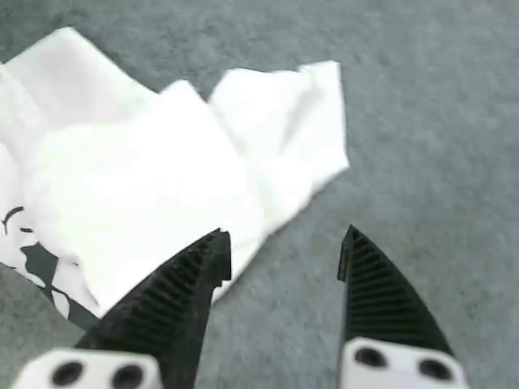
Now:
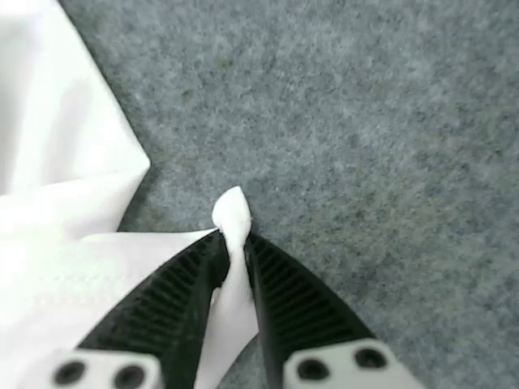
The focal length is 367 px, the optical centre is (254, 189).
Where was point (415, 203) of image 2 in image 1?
[454, 211]
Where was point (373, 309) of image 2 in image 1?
[418, 261]
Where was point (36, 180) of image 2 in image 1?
[295, 137]
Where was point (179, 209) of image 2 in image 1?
[346, 176]
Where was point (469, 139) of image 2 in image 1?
[486, 189]
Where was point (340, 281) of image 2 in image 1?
[407, 240]
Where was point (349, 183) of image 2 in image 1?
[429, 191]
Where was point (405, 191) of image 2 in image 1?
[452, 204]
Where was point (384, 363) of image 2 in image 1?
on the gripper
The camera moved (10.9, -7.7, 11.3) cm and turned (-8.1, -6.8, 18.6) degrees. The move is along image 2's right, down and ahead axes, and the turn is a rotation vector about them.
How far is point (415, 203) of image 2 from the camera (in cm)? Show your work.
Match in image 1: (454, 211)
Lens distortion: small
Without the rotation = (454, 211) rotated by (8.1, 6.8, -18.6) degrees = (505, 81)
Parallax in y = 81 - 203 = -122 px
Pixels from centre = 81 - 189 = -108 px
Depth = (focal length * move down - pixels from centre * move ahead) / parallax = (367 * (-7.7) - (-108) * 11.3) / (-122) = (-2825.9 - (-1220.4)) / (-122) = -1605.5 / (-122) = 13.2 cm
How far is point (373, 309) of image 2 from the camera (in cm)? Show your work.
Match in image 1: (418, 261)
Lens distortion: small
Without the rotation = (418, 261) rotated by (8.1, 6.8, -18.6) degrees = (478, 146)
Parallax in y = 146 - 309 = -163 px
Pixels from centre = 146 - 189 = -43 px
Depth = (focal length * move down - pixels from centre * move ahead) / parallax = (367 * (-7.7) - (-43) * 11.3) / (-163) = (-2825.9 - (-485.9)) / (-163) = -2340 / (-163) = 14.4 cm
